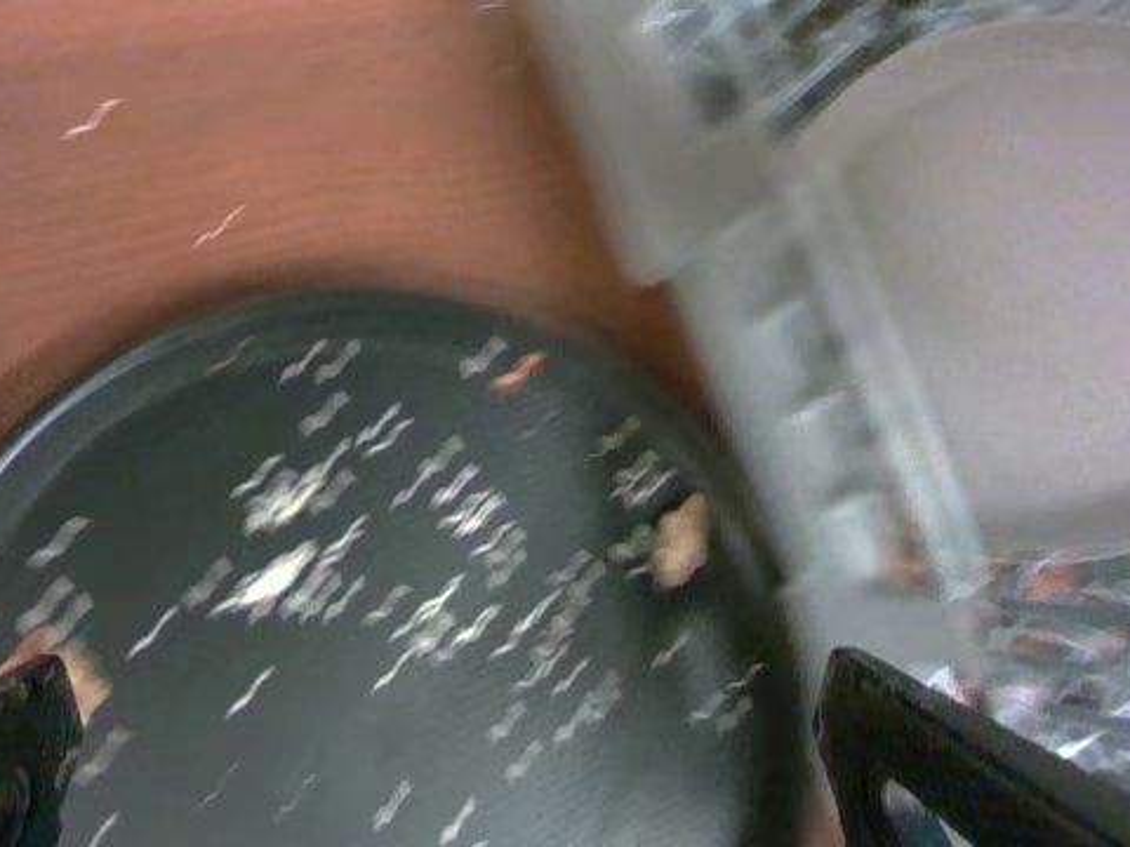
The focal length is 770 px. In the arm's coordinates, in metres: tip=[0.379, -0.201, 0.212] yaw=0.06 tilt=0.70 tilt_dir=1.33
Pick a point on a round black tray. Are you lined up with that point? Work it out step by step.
Round black tray: at (267, 742)
Going straight down, the gripper lands at: (316, 621)
Gap right in the image ~ -0.017 m
Gap up in the image ~ -0.044 m
Image right, in the arm's axes = (cos(yaw), sin(yaw)) = (cos(0.06), sin(0.06)) = (0.998, 0.060)
Image up, in the arm's axes = (-sin(yaw), cos(yaw)) = (-0.060, 0.998)
Move = gap right * image right + gap up * image up = -0.017 * (0.998, 0.060) + (-0.044) * (-0.060, 0.998) = (-0.014, -0.045) m
Goal = tip + move = (0.379, -0.201) + (-0.014, -0.045) = (0.365, -0.246) m
Distance to move = sqrt((-0.014)**2 + (-0.045)**2) = 0.047 m
Lined up (within 0.02 m)? 0.047 >= 0.02, so no
